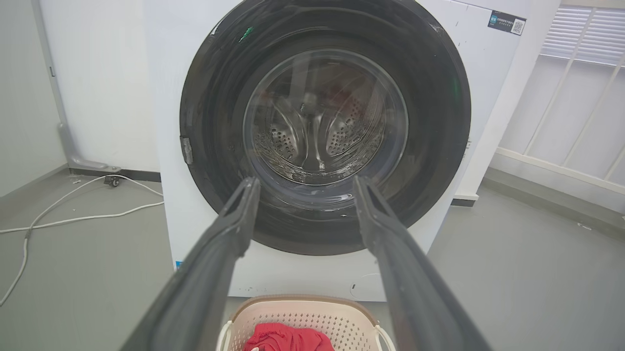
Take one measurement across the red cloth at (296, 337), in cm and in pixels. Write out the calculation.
True size ≈ 16.4 cm
Opposite edges: (251, 337), (327, 337)
Size in the image = 327 - 251 = 76 px
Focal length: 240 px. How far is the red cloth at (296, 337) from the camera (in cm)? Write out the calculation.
Depth = focal length · true size / size in the image = 240 · 16.4 / 76 = 51.8 cm
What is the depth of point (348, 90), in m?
0.44
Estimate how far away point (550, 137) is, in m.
1.40
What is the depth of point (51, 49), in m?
0.86
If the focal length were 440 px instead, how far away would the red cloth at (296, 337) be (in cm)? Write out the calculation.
Depth = focal length · true size / size in the image = 440 · 16.4 / 76 = 94.9 cm
